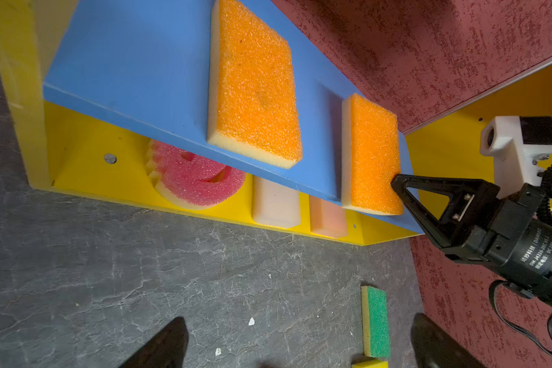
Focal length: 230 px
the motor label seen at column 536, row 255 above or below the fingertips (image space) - above
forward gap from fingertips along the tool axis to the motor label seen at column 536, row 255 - 80 mm
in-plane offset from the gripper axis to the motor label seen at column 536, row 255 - right by 193 mm / down by 32 mm
